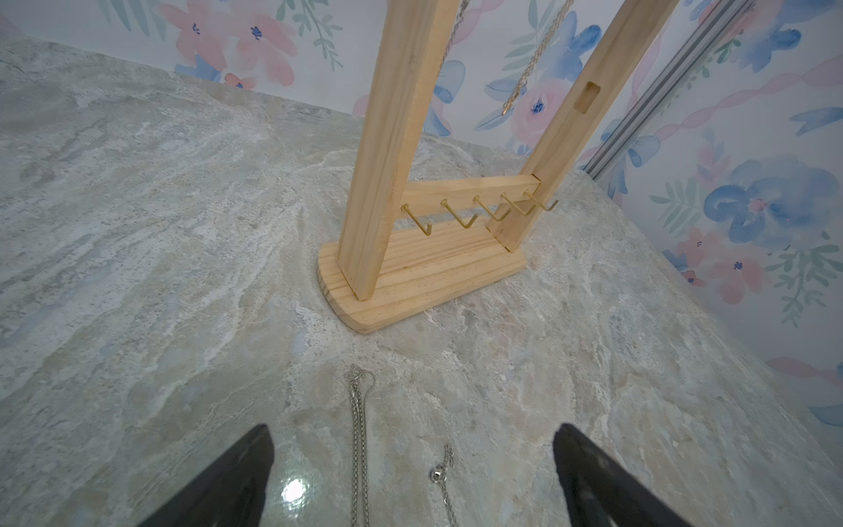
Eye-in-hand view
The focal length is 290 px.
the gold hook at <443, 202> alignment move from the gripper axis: Right: 22 mm, up: 25 mm
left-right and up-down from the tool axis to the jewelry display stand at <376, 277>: Left: 31 mm, down: 21 mm
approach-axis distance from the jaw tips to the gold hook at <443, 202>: 170 mm
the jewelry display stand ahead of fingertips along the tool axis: 139 mm
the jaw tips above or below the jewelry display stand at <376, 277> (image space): Below
